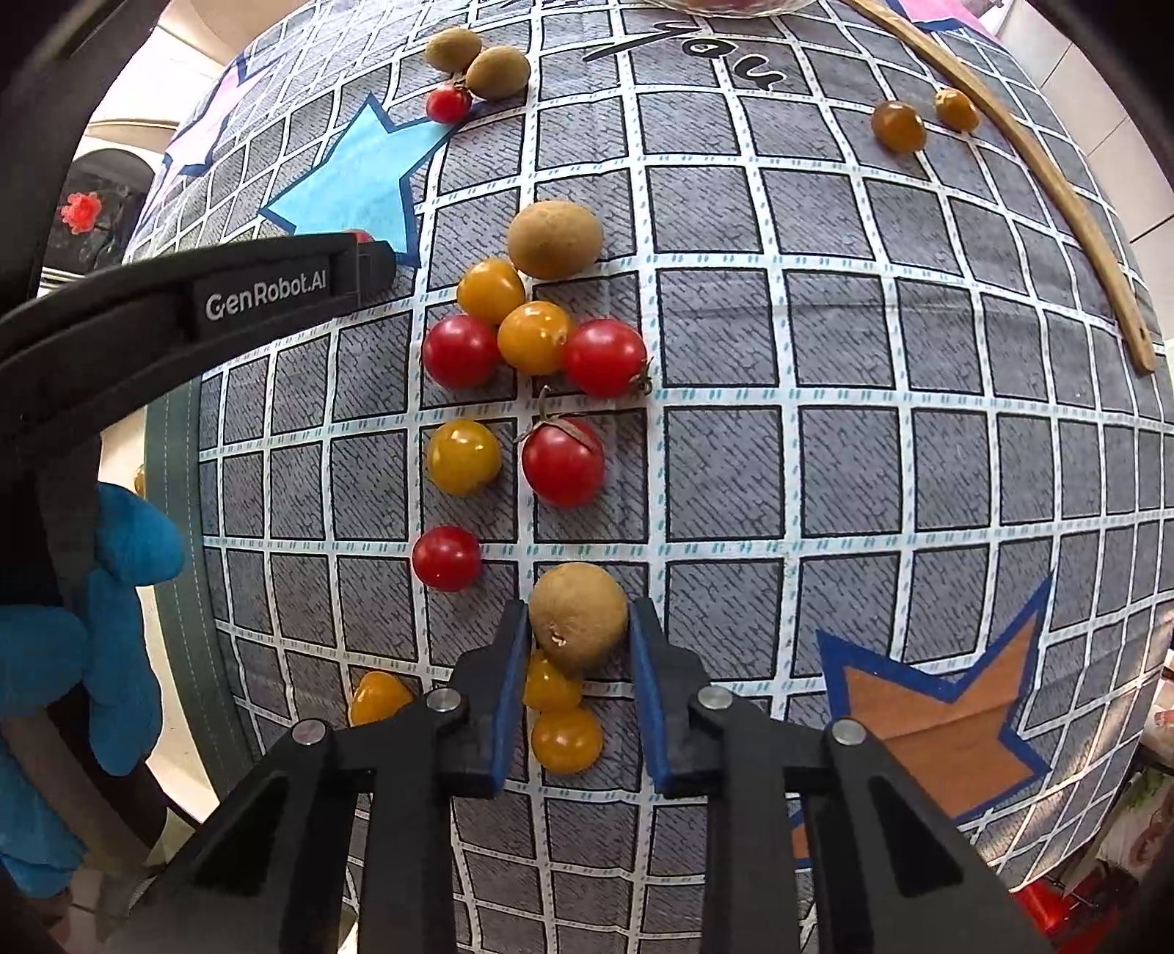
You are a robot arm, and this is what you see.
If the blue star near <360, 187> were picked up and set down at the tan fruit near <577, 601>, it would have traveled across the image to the right.
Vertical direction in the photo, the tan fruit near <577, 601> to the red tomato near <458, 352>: up.
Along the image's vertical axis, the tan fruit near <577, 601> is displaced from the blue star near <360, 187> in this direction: down.
